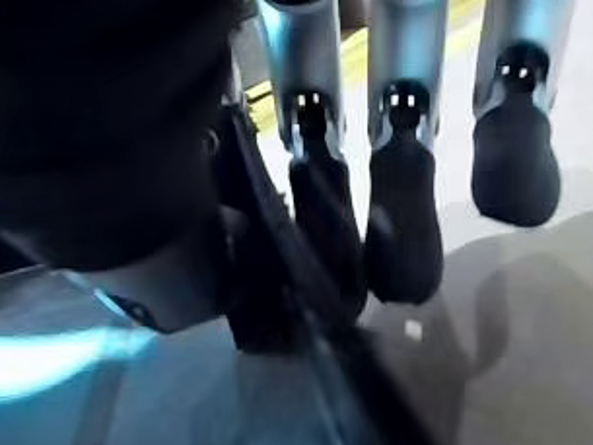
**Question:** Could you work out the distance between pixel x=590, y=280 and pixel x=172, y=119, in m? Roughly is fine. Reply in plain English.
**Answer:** The real-world distance between pixel x=590, y=280 and pixel x=172, y=119 is approximately 0.10 metres.

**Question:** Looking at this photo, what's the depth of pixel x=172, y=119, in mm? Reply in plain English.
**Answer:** The depth of pixel x=172, y=119 is 67 millimetres.

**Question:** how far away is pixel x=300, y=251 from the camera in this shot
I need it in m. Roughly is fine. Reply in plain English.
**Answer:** Looking through the camera, pixel x=300, y=251 is about 0.12 metres away.

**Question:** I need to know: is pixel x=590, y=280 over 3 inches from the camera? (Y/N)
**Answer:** Y.

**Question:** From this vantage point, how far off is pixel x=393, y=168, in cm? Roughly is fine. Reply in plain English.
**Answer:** The camera sees pixel x=393, y=168 at a depth of 12 centimetres.

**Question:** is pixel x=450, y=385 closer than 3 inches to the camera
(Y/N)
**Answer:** N.

